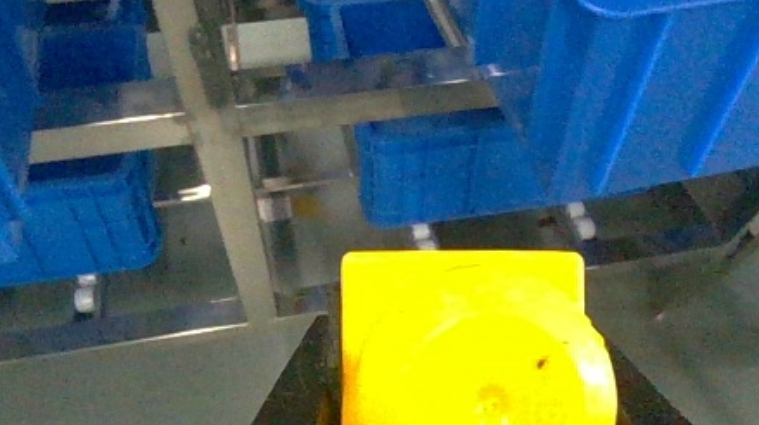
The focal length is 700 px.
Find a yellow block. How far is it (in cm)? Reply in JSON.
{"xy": [479, 387], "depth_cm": 6.7}
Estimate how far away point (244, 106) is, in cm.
51.5
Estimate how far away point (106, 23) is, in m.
0.963
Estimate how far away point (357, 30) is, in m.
1.040
